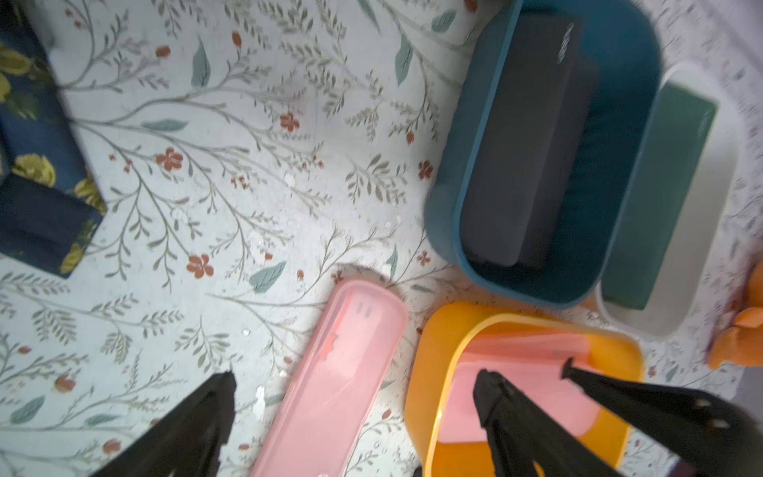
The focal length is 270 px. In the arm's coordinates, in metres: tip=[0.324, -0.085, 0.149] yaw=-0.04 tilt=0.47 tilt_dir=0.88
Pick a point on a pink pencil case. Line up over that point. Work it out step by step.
Pink pencil case: pixel (345, 361)
Going straight down, the gripper lands at: (313, 281)
Offset right in the picture ≈ 0.024 m
Offset up in the picture ≈ -0.063 m
Picture right, in the arm's axes = (cos(yaw), sin(yaw)) = (cos(-0.04), sin(-0.04)) = (0.999, -0.040)
Picture up, in the arm's axes = (-sin(yaw), cos(yaw)) = (0.040, 0.999)
Move = offset right × picture right + offset up × picture up = 0.024 × (0.999, -0.040) + (-0.063) × (0.040, 0.999) = (0.021, -0.064) m
New position = tip + move = (0.324, -0.085) + (0.021, -0.064) = (0.345, -0.149) m
Distance to move = √(0.021² + (-0.064)²) = 0.067 m
Already lined up (within 0.02 m)? 0.067 ≥ 0.02, so no
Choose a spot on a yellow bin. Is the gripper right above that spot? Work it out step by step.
Yellow bin: pixel (459, 322)
Going straight down, the gripper lands at: (313, 281)
Offset right in the picture ≈ 0.116 m
Offset up in the picture ≈ -0.030 m
Picture right, in the arm's axes = (cos(yaw), sin(yaw)) = (cos(-0.04), sin(-0.04)) = (0.999, -0.040)
Picture up, in the arm's axes = (-sin(yaw), cos(yaw)) = (0.040, 0.999)
Move = offset right × picture right + offset up × picture up = 0.116 × (0.999, -0.040) + (-0.030) × (0.040, 0.999) = (0.115, -0.035) m
New position = tip + move = (0.324, -0.085) + (0.115, -0.035) = (0.439, -0.120) m
Distance to move = √(0.115² + (-0.035)²) = 0.120 m
Lined up (within 0.02 m)? 0.120 ≥ 0.02, so no
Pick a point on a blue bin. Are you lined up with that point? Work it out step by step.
Blue bin: pixel (621, 43)
Going straight down, the gripper lands at: (313, 281)
Offset right in the picture ≈ 0.262 m
Offset up in the picture ≈ 0.194 m
Picture right, in the arm's axes = (cos(yaw), sin(yaw)) = (cos(-0.04), sin(-0.04)) = (0.999, -0.040)
Picture up, in the arm's axes = (-sin(yaw), cos(yaw)) = (0.040, 0.999)
Move = offset right × picture right + offset up × picture up = 0.262 × (0.999, -0.040) + 0.194 × (0.040, 0.999) = (0.269, 0.183) m
New position = tip + move = (0.324, -0.085) + (0.269, 0.183) = (0.593, 0.098) m
Distance to move = √(0.269² + 0.183²) = 0.325 m
Lined up (within 0.02 m)? 0.325 ≥ 0.02, so no
